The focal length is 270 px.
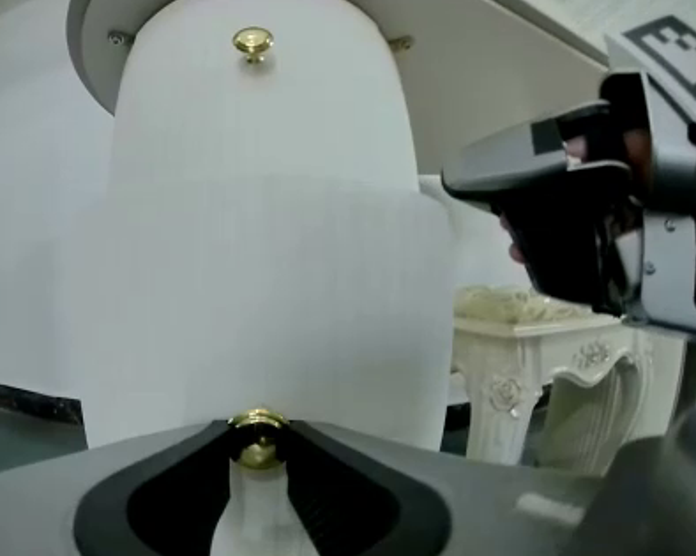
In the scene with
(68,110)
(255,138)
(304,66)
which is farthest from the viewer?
(68,110)

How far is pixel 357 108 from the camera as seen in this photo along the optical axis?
0.17 metres

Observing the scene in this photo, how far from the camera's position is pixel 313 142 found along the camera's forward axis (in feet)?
0.50

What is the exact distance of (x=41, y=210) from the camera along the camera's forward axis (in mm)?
456

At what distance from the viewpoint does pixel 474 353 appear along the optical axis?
263 mm

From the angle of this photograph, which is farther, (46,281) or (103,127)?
(103,127)

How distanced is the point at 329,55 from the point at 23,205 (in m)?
1.02

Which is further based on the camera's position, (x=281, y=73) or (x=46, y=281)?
(x=46, y=281)

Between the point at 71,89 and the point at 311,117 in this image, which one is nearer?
the point at 311,117

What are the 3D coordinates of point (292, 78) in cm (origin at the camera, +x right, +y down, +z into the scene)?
(-3.0, -13.8, 15.9)

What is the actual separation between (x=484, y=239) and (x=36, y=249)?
54.67 inches

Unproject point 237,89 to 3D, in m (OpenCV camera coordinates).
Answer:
(-0.064, -0.126, 0.145)

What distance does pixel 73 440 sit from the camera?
393 millimetres

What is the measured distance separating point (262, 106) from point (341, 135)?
0.174ft

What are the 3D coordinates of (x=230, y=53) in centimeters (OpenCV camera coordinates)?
(-7.1, -16.4, 14.8)

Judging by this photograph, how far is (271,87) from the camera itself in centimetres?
15.3

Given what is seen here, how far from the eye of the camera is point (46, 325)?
0.45 metres

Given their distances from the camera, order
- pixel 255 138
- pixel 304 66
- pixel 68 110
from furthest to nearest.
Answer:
pixel 68 110
pixel 304 66
pixel 255 138

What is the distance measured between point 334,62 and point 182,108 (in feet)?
0.37

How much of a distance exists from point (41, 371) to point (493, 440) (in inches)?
42.08

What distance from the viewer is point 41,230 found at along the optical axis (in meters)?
0.46

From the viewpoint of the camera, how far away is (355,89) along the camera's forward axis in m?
0.17

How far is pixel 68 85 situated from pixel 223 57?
1057 mm
